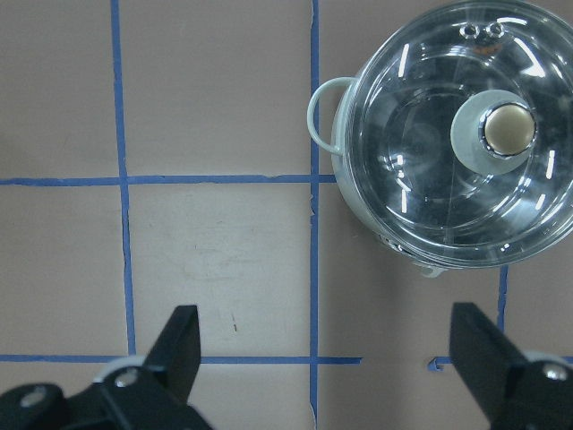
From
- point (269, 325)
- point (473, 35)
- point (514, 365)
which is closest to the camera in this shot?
point (514, 365)

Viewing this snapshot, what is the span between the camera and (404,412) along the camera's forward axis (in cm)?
54.8

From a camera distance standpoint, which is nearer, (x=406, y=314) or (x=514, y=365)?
(x=514, y=365)

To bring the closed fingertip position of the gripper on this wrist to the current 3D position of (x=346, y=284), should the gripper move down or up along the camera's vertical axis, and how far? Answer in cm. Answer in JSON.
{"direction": "down", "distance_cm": 5.1}

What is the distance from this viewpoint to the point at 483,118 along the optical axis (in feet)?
1.050

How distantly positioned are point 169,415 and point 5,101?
0.573 metres

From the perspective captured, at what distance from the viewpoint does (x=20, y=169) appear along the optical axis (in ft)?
1.714

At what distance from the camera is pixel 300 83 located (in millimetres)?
504

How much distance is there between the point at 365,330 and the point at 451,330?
1.340ft

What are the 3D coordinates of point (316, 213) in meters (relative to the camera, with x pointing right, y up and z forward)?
(0.028, 0.000, 0.522)

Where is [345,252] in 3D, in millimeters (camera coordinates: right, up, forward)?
(65, -49, 526)

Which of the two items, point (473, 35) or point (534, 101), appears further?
point (534, 101)

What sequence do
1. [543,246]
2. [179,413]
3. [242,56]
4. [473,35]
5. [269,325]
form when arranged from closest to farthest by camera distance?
[179,413] → [473,35] → [543,246] → [242,56] → [269,325]

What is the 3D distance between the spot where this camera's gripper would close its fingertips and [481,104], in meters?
0.253

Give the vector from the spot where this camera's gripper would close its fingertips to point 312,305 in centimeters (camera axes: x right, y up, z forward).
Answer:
(1.2, -7.9, 37.6)

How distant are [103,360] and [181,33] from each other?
0.428m

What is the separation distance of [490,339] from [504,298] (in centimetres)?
46.7

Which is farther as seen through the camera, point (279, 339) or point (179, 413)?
point (279, 339)

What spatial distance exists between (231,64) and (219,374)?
394 mm

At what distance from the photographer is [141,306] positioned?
0.540m

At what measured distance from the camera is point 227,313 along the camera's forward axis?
0.539m

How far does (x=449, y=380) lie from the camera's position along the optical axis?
0.542 metres

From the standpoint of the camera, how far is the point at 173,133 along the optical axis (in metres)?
0.514

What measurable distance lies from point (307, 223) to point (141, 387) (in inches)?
16.99

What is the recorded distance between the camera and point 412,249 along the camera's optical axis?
0.389 metres

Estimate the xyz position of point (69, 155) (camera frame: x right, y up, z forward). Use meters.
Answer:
(-0.279, 0.072, 0.519)

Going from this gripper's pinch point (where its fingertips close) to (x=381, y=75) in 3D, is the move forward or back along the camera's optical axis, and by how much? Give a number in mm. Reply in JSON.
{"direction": "forward", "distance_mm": 219}
